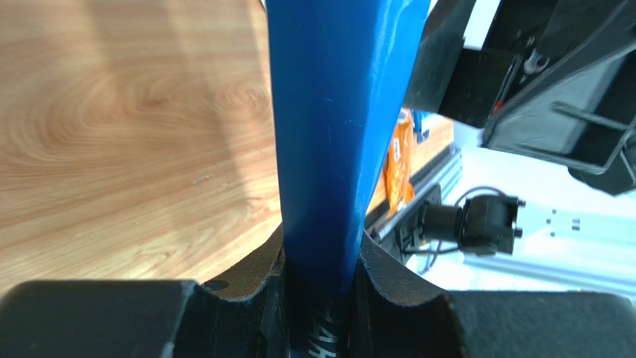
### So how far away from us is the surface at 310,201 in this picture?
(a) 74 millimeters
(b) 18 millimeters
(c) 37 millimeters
a

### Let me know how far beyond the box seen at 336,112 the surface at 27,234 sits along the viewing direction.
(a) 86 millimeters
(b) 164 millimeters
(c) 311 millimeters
a

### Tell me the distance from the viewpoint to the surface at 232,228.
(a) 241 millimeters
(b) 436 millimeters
a

